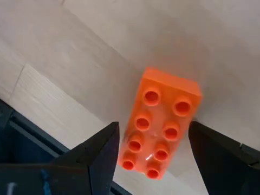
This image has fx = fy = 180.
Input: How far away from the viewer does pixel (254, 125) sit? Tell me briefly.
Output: Roughly 4.3 inches.
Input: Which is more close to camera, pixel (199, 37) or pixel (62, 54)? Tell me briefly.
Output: Pixel (199, 37) is nearer.
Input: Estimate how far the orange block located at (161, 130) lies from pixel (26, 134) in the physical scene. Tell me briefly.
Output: Best guess: 5.1 inches.
